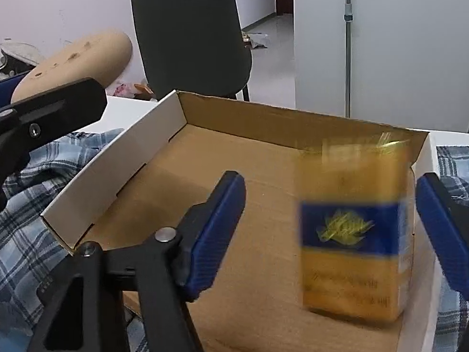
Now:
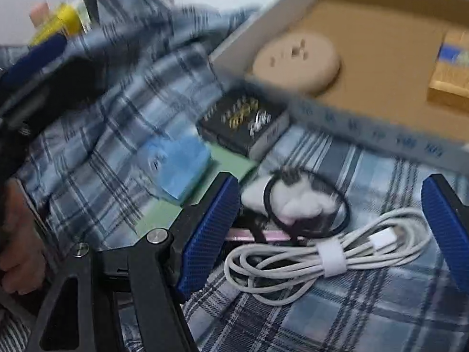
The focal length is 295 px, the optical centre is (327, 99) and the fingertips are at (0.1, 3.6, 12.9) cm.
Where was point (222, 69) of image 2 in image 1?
[58, 227]
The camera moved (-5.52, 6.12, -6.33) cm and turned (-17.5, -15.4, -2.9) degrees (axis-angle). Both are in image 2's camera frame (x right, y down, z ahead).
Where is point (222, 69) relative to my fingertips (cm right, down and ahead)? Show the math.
Match in image 1: (58, 227)
Lens distortion: too large to triangulate
Estimated depth ≈ 24.0 cm
Right of the camera ≈ -9.0 cm
Down from the camera ≈ -2.6 cm
Offset = (right, down, depth) - fingertips = (-9.0, -2.6, 24.0) - (0.1, 3.6, 12.9) = (-9.1, -6.2, 11.1) cm
Between the fingers? no
